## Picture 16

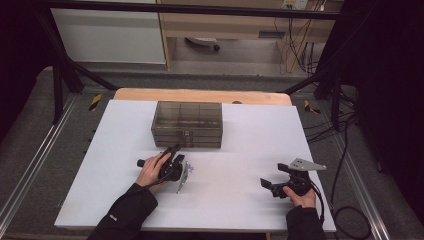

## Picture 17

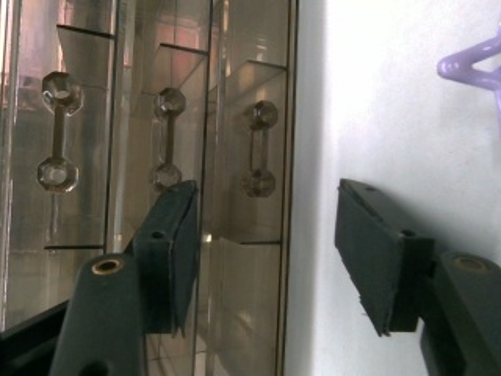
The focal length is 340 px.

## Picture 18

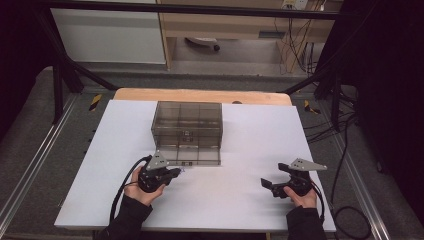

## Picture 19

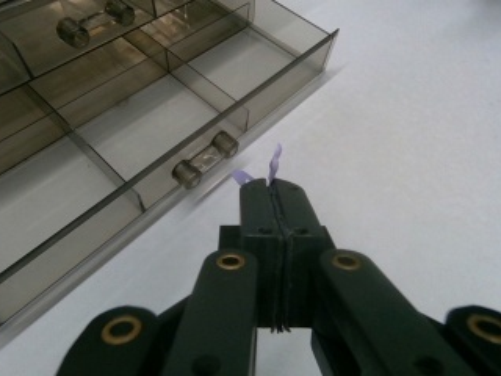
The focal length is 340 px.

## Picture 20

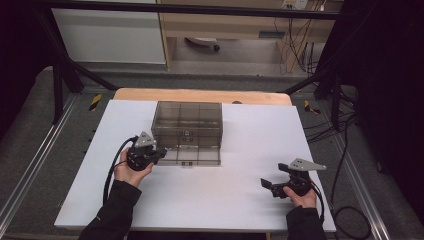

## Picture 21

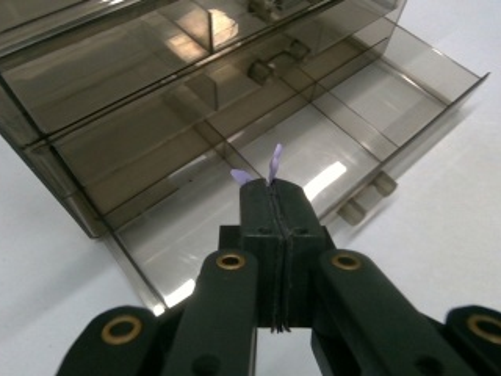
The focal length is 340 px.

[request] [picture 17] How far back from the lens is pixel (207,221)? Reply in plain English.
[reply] It's 5.0 inches away.
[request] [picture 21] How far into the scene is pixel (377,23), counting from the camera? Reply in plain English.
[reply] That's 8.7 inches.
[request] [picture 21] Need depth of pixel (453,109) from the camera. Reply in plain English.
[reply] Around 7.9 inches.
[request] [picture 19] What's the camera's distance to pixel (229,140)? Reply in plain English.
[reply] Close to 6.5 inches.
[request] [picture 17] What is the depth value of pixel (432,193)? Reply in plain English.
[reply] That's 3.4 inches.
